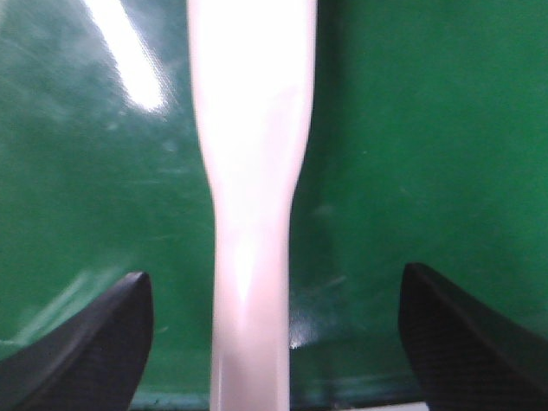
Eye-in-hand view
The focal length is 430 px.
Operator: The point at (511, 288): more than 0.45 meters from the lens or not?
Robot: no
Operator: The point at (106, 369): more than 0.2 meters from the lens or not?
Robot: no
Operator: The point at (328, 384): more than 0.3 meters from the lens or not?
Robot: no
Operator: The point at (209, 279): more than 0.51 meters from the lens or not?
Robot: no
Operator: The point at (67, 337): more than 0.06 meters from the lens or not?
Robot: yes
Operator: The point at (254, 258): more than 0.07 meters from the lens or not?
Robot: yes
